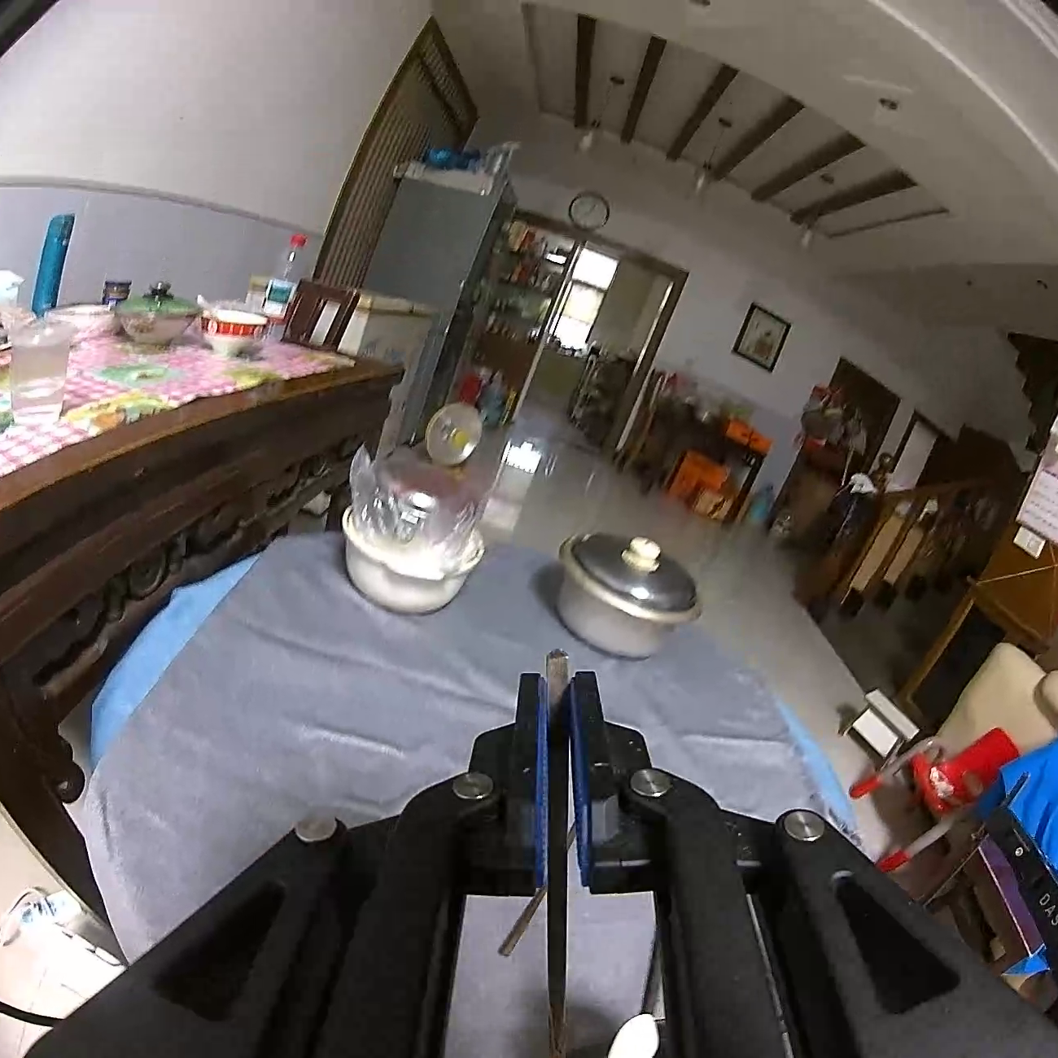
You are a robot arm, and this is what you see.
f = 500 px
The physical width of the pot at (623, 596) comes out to 197 mm.
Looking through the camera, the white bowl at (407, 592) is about 572 mm away.
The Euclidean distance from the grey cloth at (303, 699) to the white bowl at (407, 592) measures 191 mm.
